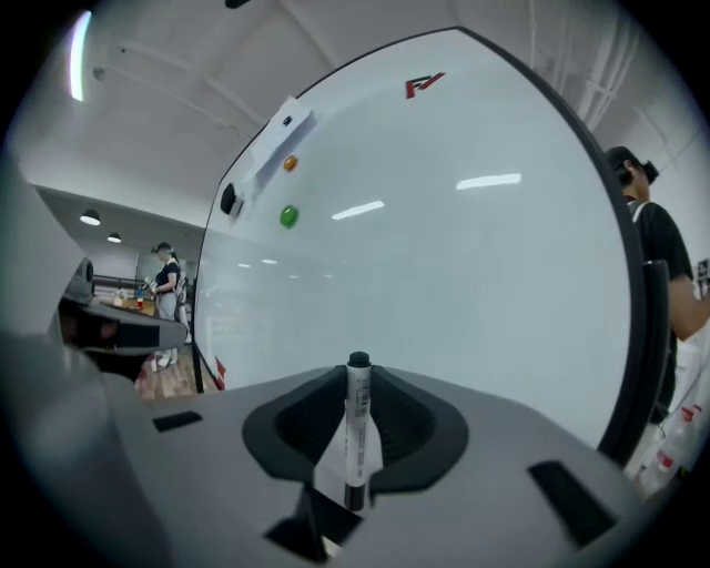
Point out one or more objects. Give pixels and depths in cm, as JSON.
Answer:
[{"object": "whiteboard marker", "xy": [356, 427], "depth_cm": 9.5}]

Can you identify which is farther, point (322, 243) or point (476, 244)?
point (322, 243)

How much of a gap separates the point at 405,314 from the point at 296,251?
149mm

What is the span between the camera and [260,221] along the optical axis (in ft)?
0.904

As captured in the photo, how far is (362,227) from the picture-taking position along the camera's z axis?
0.150 metres

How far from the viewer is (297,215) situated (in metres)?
0.208

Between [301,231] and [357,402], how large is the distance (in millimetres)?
190

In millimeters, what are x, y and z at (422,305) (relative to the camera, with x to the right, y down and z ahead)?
(46, 16, 114)

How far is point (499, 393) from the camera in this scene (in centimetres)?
7.7

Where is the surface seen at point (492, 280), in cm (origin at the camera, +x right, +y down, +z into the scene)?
(8.6, -0.2, 9.1)

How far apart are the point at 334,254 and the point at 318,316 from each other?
0.064m

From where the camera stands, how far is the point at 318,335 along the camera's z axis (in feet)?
0.532

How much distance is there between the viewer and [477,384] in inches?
3.39

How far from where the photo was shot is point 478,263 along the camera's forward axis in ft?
0.318

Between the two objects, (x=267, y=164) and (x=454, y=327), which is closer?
(x=454, y=327)

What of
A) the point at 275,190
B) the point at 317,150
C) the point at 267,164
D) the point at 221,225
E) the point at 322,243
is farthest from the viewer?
the point at 221,225

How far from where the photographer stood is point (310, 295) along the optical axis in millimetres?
175

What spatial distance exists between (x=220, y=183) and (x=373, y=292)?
1.151 m
